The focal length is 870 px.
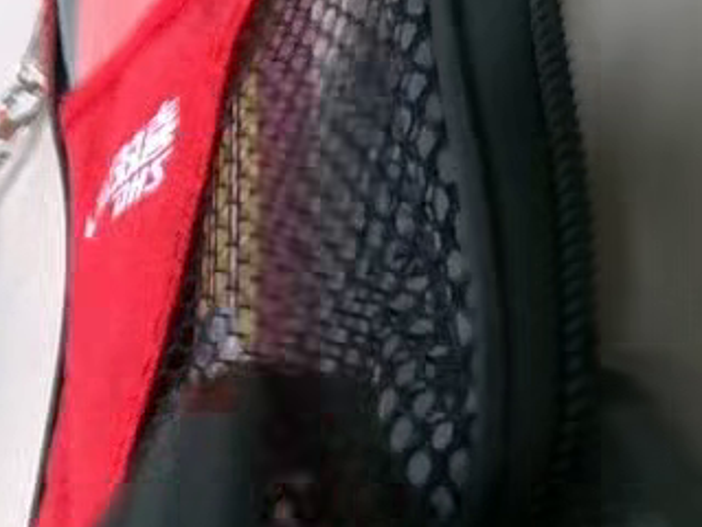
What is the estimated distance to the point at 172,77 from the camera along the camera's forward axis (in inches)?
5.76

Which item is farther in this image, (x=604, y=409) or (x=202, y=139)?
(x=202, y=139)

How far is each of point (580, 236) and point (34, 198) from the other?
0.801ft

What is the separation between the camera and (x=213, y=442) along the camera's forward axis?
7.8 centimetres

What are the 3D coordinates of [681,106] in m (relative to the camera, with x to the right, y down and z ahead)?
(0.037, -0.018, 0.100)

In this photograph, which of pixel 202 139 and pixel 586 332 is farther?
pixel 202 139

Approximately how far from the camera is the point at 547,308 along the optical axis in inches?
3.10

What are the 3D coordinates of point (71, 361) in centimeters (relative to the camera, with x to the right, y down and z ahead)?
(-5.1, 1.8, 15.6)

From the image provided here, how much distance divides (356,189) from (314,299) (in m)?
0.01

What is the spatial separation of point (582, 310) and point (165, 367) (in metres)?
0.07

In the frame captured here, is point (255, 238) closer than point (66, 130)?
Yes

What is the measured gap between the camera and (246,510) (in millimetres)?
71

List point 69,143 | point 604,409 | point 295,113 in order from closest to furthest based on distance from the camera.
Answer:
point 604,409, point 295,113, point 69,143

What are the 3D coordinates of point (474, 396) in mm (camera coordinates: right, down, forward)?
(11, 12, 77)

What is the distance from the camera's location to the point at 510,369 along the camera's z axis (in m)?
0.08

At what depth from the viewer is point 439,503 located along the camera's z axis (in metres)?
0.08

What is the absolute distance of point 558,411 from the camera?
77 mm

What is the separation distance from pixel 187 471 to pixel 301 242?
3.8 centimetres

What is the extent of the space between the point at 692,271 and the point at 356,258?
0.118 ft

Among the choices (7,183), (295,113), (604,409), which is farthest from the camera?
(7,183)

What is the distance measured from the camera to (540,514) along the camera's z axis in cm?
7.7

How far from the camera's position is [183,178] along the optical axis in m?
0.13
